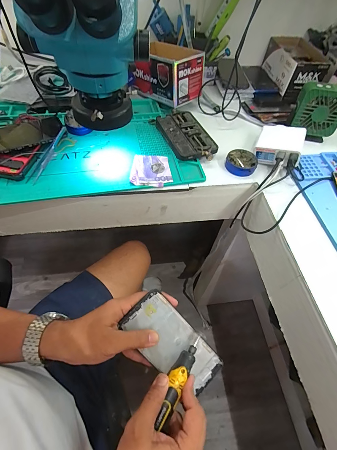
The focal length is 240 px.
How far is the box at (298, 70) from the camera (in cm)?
68.2
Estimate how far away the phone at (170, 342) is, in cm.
34.3
